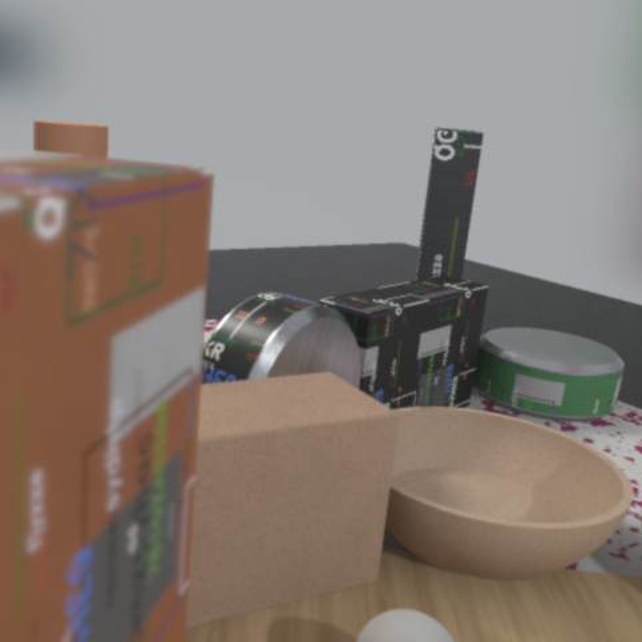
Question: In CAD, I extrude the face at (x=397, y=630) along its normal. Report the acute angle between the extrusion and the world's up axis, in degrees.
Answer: 22

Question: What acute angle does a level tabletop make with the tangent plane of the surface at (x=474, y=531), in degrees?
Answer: 78

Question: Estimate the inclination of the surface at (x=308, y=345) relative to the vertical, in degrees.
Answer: 0

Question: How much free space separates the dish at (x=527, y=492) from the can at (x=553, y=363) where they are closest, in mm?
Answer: 99

